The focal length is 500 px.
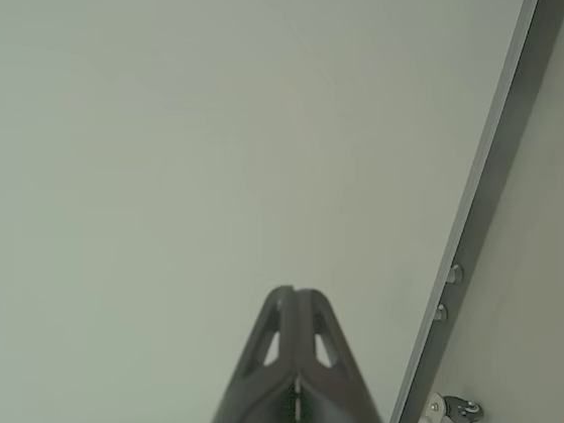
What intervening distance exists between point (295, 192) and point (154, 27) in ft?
0.94

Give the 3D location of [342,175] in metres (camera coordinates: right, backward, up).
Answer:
(0.090, -0.741, 0.052)

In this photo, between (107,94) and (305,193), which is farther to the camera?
(305,193)

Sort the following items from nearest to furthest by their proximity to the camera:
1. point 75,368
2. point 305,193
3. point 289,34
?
1. point 289,34
2. point 305,193
3. point 75,368

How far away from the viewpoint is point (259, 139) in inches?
27.72

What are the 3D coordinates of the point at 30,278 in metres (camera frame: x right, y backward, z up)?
(-0.387, -0.752, -0.103)

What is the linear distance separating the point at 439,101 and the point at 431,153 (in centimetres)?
7.7

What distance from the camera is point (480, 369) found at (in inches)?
32.36

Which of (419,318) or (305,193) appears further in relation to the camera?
(419,318)

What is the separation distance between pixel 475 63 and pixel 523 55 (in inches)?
5.71

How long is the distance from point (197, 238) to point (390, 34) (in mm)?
393

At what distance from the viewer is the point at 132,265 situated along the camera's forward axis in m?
0.76

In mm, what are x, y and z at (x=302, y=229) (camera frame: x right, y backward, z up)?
(32, -773, -30)

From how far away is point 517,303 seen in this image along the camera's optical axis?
74.8 centimetres

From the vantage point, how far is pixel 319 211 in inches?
29.99

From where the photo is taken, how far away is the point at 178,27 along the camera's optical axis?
633mm

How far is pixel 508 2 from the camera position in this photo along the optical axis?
0.66 meters

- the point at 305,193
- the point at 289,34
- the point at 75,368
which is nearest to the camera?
the point at 289,34

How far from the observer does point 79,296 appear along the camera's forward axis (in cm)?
77.5

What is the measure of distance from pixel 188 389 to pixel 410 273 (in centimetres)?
45.3

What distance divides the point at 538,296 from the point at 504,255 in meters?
0.10

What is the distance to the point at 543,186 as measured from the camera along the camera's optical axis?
28.14 inches

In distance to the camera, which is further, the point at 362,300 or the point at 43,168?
the point at 362,300
